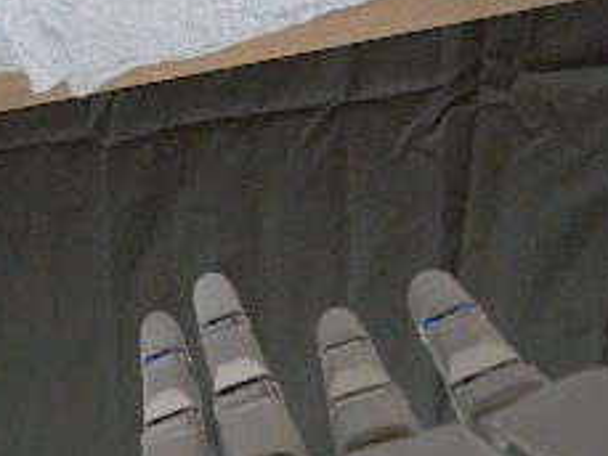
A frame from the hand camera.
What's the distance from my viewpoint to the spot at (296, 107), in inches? about 25.2 inches
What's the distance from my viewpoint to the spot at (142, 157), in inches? about 27.5 inches
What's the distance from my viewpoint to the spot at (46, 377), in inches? about 30.3 inches
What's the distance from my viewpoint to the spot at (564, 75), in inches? about 23.0 inches
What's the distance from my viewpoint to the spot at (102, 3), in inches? about 14.3 inches
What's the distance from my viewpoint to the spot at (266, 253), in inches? about 25.7 inches
